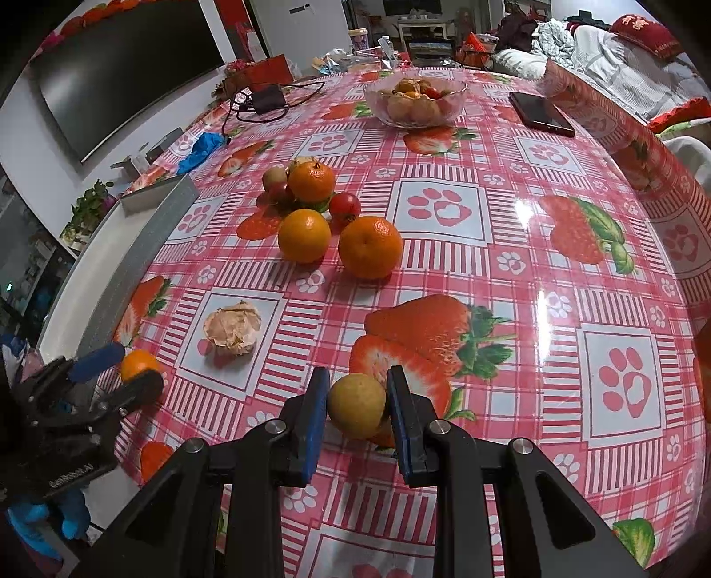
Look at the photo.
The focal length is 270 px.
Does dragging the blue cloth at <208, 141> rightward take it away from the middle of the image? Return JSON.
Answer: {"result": "no"}
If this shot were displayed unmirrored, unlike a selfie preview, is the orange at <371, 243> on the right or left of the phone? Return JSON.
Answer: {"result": "left"}
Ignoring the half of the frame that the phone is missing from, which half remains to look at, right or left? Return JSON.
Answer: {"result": "right"}
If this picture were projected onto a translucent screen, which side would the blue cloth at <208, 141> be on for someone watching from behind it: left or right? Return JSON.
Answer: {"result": "right"}
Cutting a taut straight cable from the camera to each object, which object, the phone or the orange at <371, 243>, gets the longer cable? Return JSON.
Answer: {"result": "the phone"}
